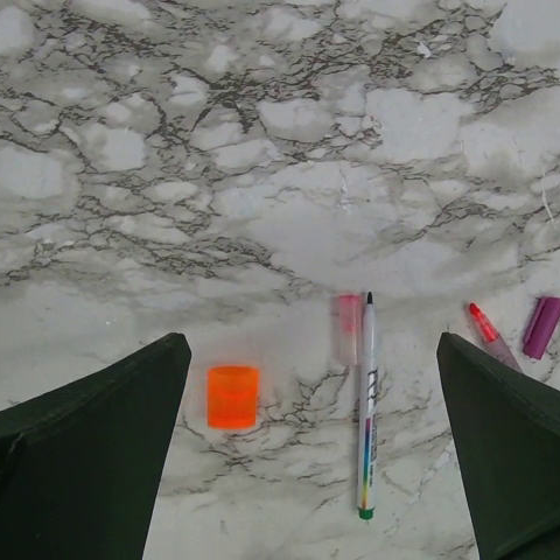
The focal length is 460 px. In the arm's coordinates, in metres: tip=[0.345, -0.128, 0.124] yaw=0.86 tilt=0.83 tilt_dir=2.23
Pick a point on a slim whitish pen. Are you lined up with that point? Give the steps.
Slim whitish pen: pixel (365, 408)
Where the gripper would land, going straight down: (279, 307)
Error right in the image: about 0.049 m
Error up in the image: about -0.060 m
Image right, in the arm's axes = (cos(yaw), sin(yaw)) = (cos(0.86), sin(0.86)) = (0.652, 0.758)
Image up, in the arm's axes = (-sin(yaw), cos(yaw)) = (-0.758, 0.652)
Move = error right * image right + error up * image up = 0.049 * (0.652, 0.758) + (-0.060) * (-0.758, 0.652) = (0.077, -0.002) m
Goal = tip + move = (0.345, -0.128) + (0.077, -0.002) = (0.422, -0.130) m
Distance to move = sqrt(0.077^2 + (-0.002)^2) = 0.077 m
Lined up (within 0.02 m)? 0.077 >= 0.02, so no
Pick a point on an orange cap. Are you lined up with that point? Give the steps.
Orange cap: pixel (233, 396)
Where the gripper would land, going straight down: (279, 307)
Error right in the image: about -0.025 m
Error up in the image: about -0.046 m
Image right, in the arm's axes = (cos(yaw), sin(yaw)) = (cos(0.86), sin(0.86)) = (0.652, 0.758)
Image up, in the arm's axes = (-sin(yaw), cos(yaw)) = (-0.758, 0.652)
Move = error right * image right + error up * image up = -0.025 * (0.652, 0.758) + (-0.046) * (-0.758, 0.652) = (0.019, -0.049) m
Goal = tip + move = (0.345, -0.128) + (0.019, -0.049) = (0.364, -0.177) m
Distance to move = sqrt(0.019^2 + (-0.049)^2) = 0.053 m
Lined up (within 0.02 m)? 0.053 >= 0.02, so no
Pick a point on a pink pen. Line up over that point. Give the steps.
Pink pen: pixel (488, 329)
Where the gripper would land, going straight down: (279, 307)
Error right in the image: about 0.126 m
Error up in the image: about -0.016 m
Image right, in the arm's axes = (cos(yaw), sin(yaw)) = (cos(0.86), sin(0.86)) = (0.652, 0.758)
Image up, in the arm's axes = (-sin(yaw), cos(yaw)) = (-0.758, 0.652)
Move = error right * image right + error up * image up = 0.126 * (0.652, 0.758) + (-0.016) * (-0.758, 0.652) = (0.094, 0.085) m
Goal = tip + move = (0.345, -0.128) + (0.094, 0.085) = (0.439, -0.043) m
Distance to move = sqrt(0.094^2 + 0.085^2) = 0.127 m
Already lined up (within 0.02 m)? 0.127 >= 0.02, so no
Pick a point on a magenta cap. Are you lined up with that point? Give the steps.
Magenta cap: pixel (544, 327)
Where the gripper would land, going straight down: (279, 307)
Error right in the image: about 0.163 m
Error up in the image: about -0.015 m
Image right, in the arm's axes = (cos(yaw), sin(yaw)) = (cos(0.86), sin(0.86)) = (0.652, 0.758)
Image up, in the arm's axes = (-sin(yaw), cos(yaw)) = (-0.758, 0.652)
Move = error right * image right + error up * image up = 0.163 * (0.652, 0.758) + (-0.015) * (-0.758, 0.652) = (0.118, 0.114) m
Goal = tip + move = (0.345, -0.128) + (0.118, 0.114) = (0.463, -0.014) m
Distance to move = sqrt(0.118^2 + 0.114^2) = 0.164 m
Lined up (within 0.02 m)? 0.164 >= 0.02, so no
